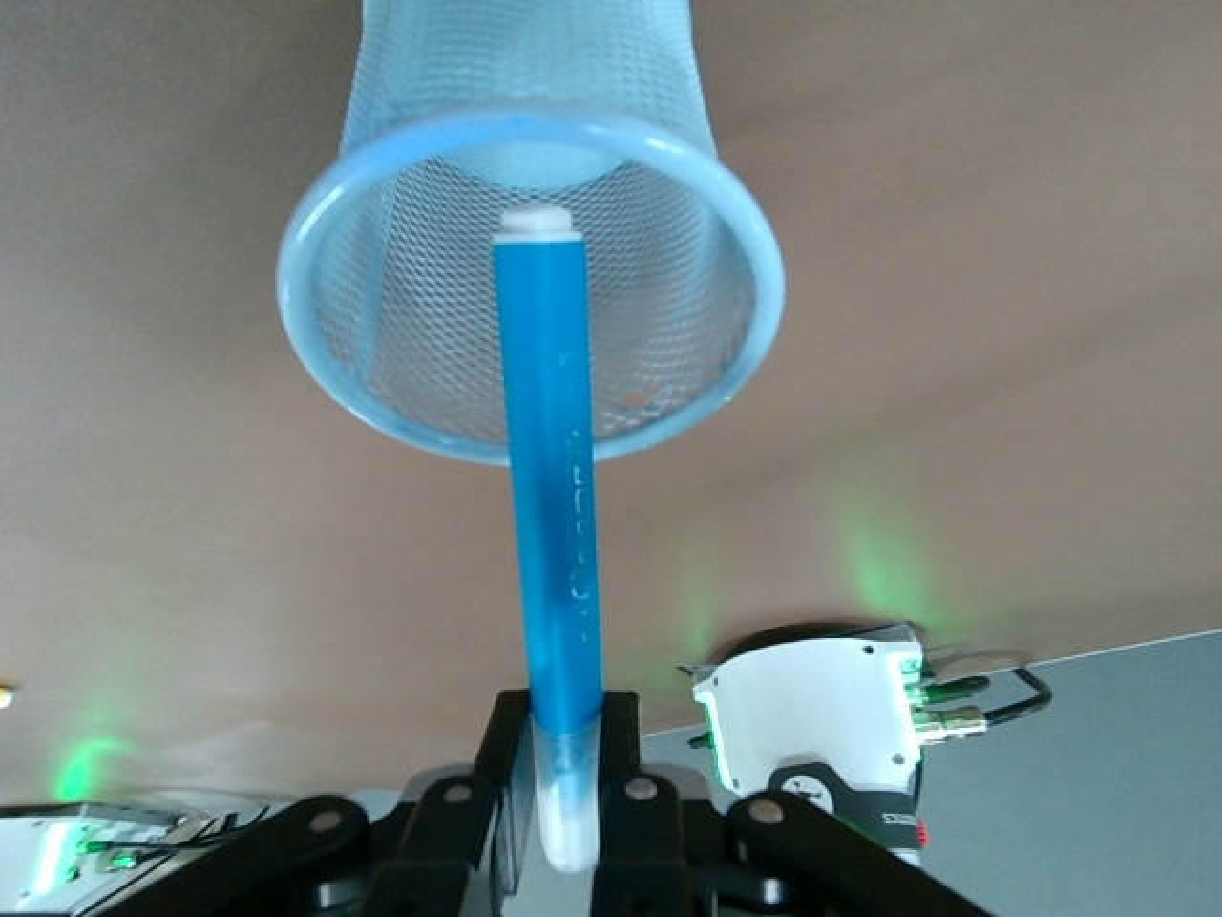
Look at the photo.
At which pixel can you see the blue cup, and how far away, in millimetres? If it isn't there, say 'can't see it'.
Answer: [440, 402], 167 millimeters
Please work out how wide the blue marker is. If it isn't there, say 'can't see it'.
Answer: approx. 15 millimeters
